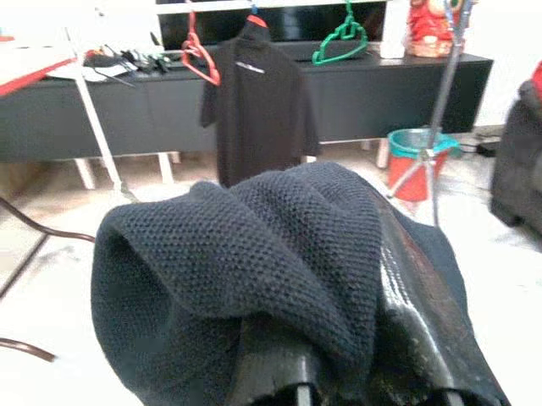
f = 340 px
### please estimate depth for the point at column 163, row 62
Around 1.41 m.

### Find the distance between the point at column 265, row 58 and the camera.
I'd estimate 0.93 m.

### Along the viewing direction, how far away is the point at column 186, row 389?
Maybe 0.08 m.

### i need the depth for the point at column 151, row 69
It's about 1.41 m away.

